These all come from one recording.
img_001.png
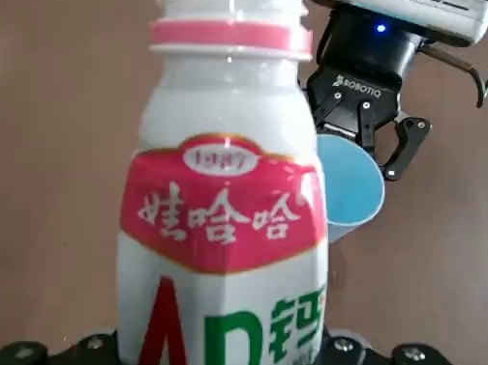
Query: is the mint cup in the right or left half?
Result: right
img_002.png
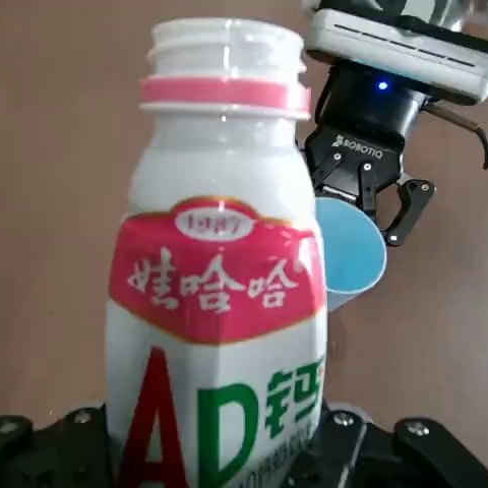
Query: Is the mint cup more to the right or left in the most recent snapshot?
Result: right
